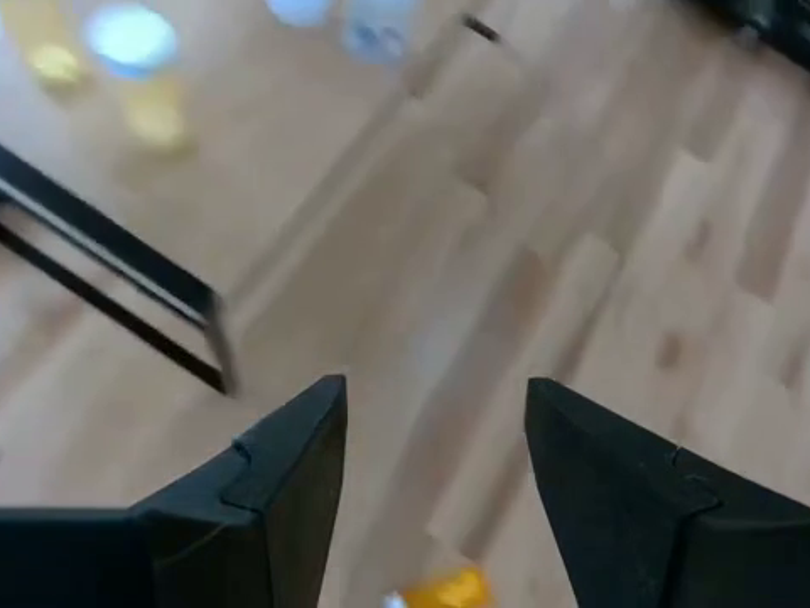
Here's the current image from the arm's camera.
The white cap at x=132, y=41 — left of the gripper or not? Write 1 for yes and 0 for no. 1
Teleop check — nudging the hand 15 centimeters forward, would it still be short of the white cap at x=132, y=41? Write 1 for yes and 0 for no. 0
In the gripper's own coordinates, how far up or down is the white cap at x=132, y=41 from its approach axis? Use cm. Move 7.9 centimeters up.
